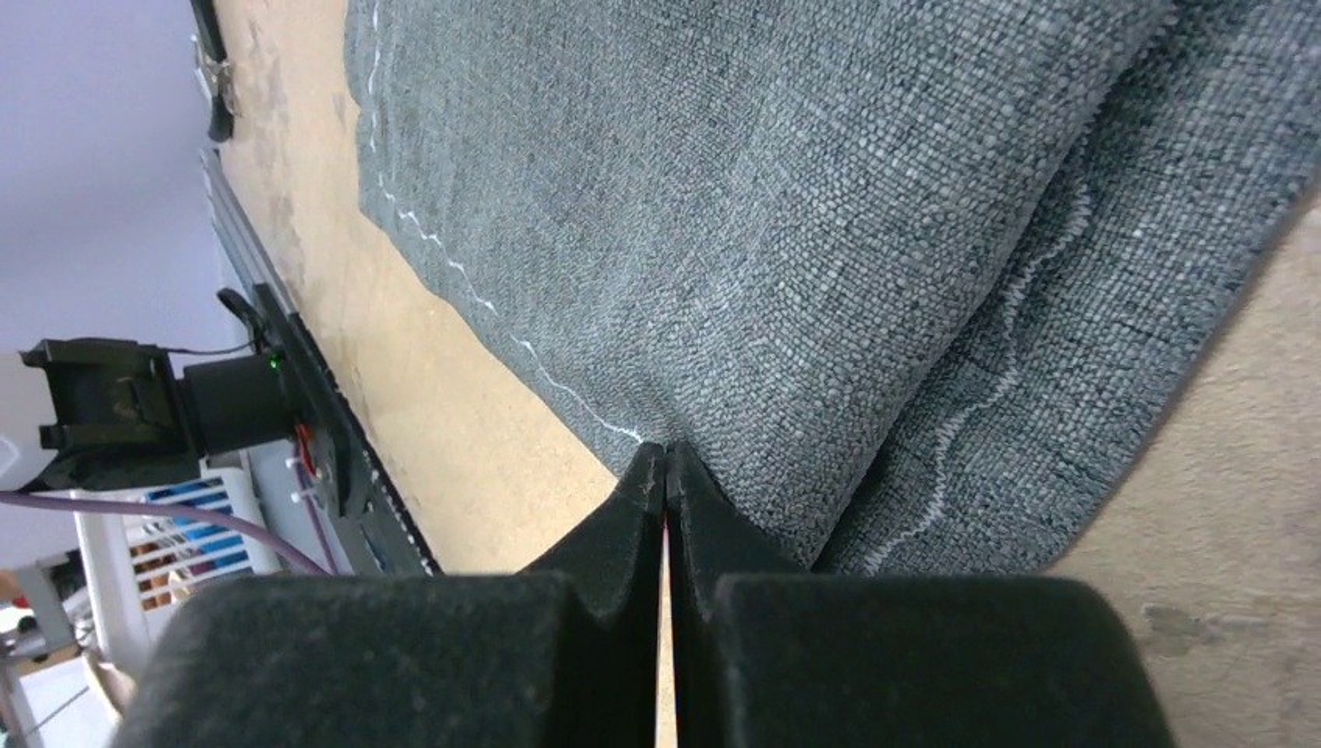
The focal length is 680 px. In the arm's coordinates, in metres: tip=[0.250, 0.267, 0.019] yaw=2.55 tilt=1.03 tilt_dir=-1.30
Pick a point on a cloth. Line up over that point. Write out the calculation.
Cloth: at (846, 240)
Where the gripper would land: (676, 451)
Offset right in the image ~ 0.049 m
Offset up in the image ~ 0.050 m
Image right, in the arm's axes = (cos(yaw), sin(yaw)) = (cos(2.55), sin(2.55)) = (-0.830, 0.558)
Image up, in the arm's axes = (-sin(yaw), cos(yaw)) = (-0.558, -0.830)
Move = offset right * image right + offset up * image up = 0.049 * (-0.830, 0.558) + 0.050 * (-0.558, -0.830) = (-0.069, -0.014) m
Goal = tip + move = (0.250, 0.267) + (-0.069, -0.014) = (0.181, 0.253) m
Length of the move = sqrt((-0.069)**2 + (-0.014)**2) = 0.070 m
Lined up before the move (within 0.02 m)? 0.070 >= 0.02, so no
